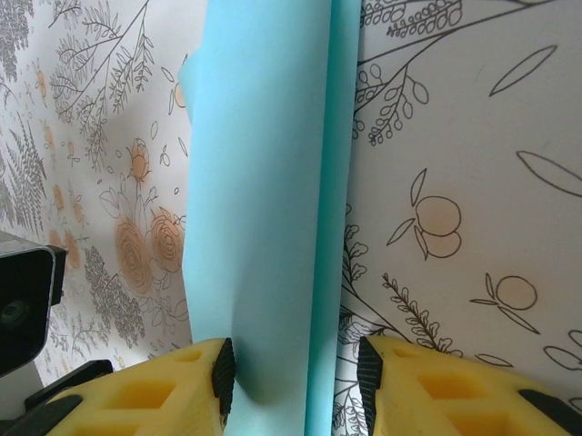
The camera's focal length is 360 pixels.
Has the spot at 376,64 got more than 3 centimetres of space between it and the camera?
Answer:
Yes.
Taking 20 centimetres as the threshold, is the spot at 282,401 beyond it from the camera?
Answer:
No.
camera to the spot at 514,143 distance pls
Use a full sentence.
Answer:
Along the camera's viewing axis, the spot at 514,143 is 6.3 centimetres out.
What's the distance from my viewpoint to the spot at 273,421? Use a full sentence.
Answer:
In this image, the depth of the spot at 273,421 is roughly 9.5 centimetres.
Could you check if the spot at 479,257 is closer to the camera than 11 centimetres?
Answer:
Yes.
